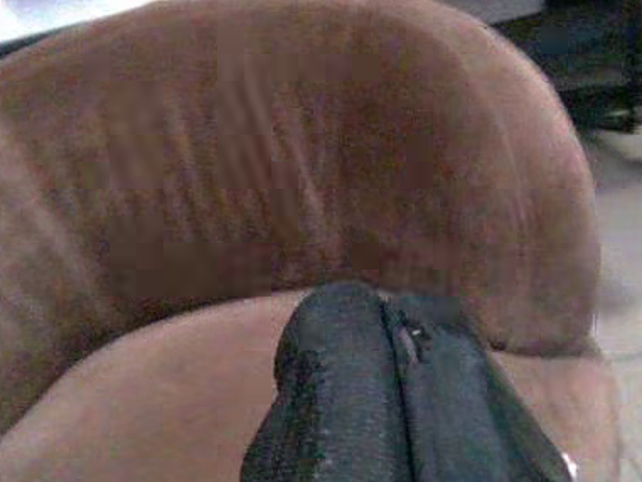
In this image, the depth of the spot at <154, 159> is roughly 84.7 cm.
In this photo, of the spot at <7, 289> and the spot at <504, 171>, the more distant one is the spot at <7, 289>.
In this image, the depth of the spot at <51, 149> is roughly 83.7 cm.
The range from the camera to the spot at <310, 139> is 82.1 cm.
